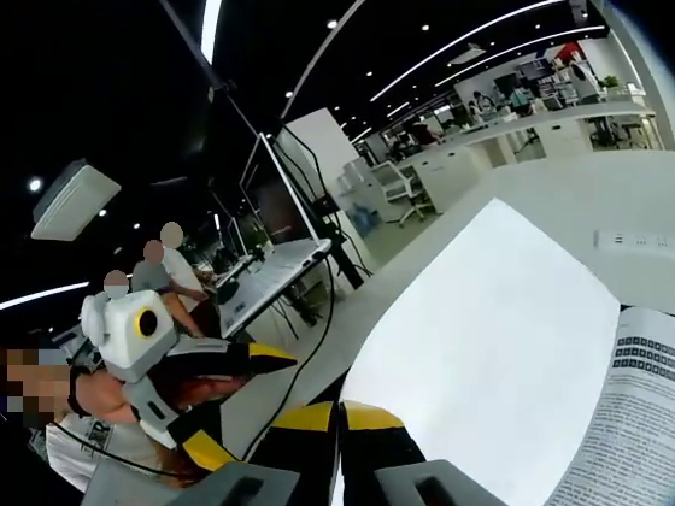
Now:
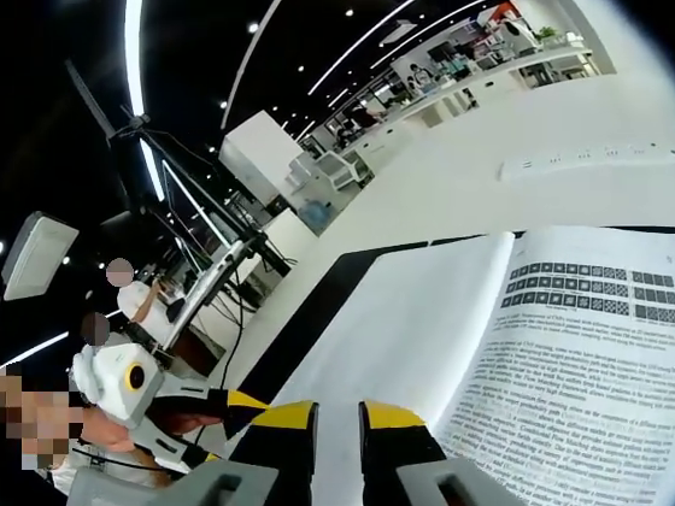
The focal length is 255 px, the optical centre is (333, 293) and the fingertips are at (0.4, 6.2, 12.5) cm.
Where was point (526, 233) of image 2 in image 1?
[628, 307]
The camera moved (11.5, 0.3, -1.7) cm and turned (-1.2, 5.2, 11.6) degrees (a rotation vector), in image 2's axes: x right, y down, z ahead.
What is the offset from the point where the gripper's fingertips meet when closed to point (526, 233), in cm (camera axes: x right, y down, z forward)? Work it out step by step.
In image 1: (628, 307)
Lens distortion: too large to triangulate
Estimated depth: about 15.3 cm
Right of the camera: about 15.1 cm
Down from the camera: about -4.7 cm
From the fingertips = (right, down, depth) - fingertips = (15.1, -4.7, 15.3) - (0.4, 6.2, 12.5) = (14.7, -10.9, 2.8) cm
Between the fingers? no
